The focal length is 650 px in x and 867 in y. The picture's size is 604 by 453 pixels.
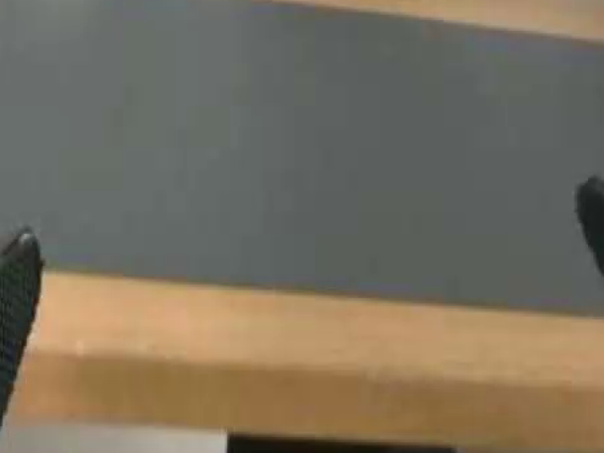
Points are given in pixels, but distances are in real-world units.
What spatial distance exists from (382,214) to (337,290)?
59 mm

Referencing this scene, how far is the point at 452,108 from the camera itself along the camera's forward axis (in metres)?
0.404

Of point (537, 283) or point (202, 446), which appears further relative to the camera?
point (202, 446)

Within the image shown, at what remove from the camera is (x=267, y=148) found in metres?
0.316

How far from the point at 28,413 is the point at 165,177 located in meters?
0.108

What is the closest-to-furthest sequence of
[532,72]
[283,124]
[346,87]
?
[283,124]
[346,87]
[532,72]

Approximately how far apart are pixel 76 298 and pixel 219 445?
97.7cm

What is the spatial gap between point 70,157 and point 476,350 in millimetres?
176

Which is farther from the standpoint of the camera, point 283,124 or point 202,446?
point 202,446

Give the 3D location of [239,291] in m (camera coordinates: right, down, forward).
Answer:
(-0.021, 0.016, 0.218)

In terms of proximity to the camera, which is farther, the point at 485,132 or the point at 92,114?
the point at 485,132

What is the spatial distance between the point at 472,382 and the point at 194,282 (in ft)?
0.297

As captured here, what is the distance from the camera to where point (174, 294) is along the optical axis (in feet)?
0.694

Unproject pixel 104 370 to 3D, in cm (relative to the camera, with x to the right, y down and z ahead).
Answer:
(-5.7, 3.1, 18.6)

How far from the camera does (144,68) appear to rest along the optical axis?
15.15 inches

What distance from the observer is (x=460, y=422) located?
0.674 feet

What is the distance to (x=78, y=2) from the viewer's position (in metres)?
0.482

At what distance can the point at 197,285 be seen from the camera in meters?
0.218

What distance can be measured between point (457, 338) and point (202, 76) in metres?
0.223

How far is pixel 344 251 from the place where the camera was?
250 millimetres

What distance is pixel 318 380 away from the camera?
0.640ft

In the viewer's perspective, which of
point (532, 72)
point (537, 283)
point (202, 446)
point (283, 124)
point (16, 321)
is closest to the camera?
point (16, 321)

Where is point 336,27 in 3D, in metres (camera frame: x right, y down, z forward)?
(0.028, -0.122, 0.531)
